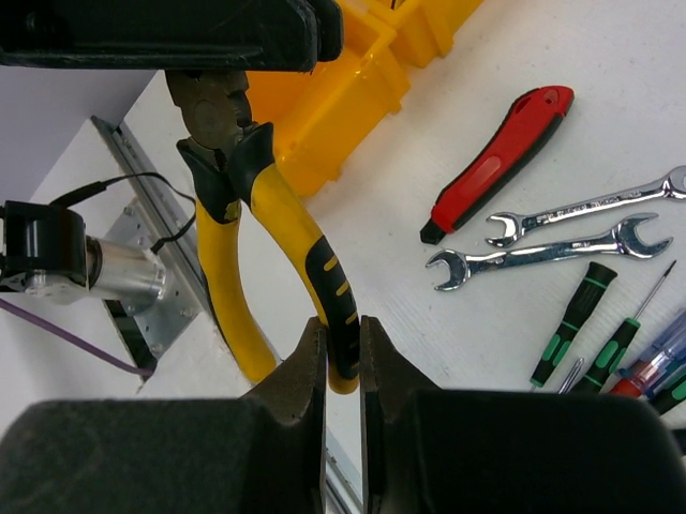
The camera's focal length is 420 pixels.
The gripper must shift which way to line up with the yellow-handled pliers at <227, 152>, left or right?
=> Left.
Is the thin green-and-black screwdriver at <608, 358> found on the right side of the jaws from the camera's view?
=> Yes.
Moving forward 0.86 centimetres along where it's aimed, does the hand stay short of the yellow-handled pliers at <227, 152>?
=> Yes.
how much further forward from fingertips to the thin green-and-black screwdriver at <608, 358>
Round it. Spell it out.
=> Six centimetres.
